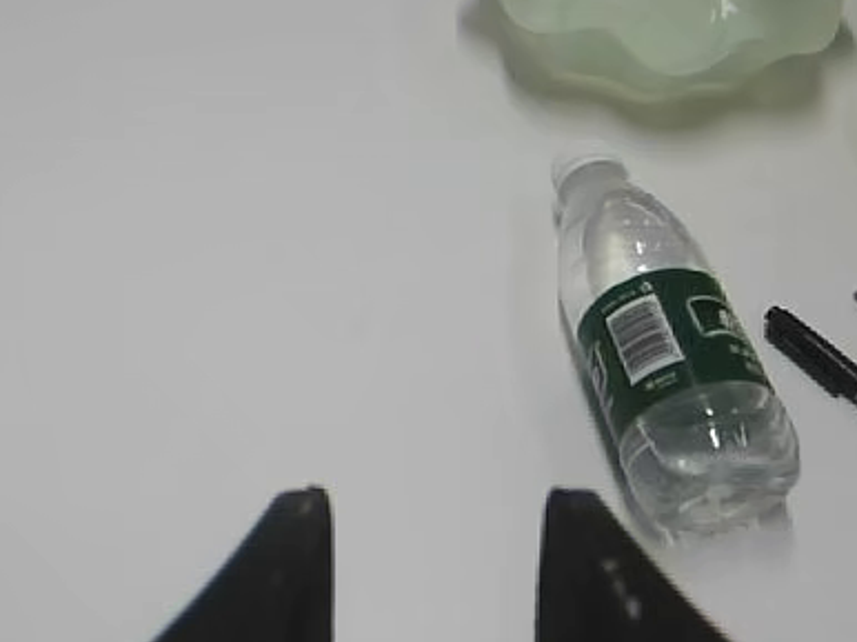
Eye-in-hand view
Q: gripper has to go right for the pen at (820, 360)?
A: Yes.
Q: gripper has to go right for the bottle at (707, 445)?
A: Yes.
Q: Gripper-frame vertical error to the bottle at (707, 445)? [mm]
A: 97 millimeters down.
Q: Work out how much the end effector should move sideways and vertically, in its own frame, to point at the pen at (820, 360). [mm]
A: 155 millimeters right and 106 millimeters down.
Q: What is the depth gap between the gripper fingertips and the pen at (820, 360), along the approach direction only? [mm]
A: About 286 millimeters.
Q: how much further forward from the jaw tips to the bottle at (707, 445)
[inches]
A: About 8.1 inches.
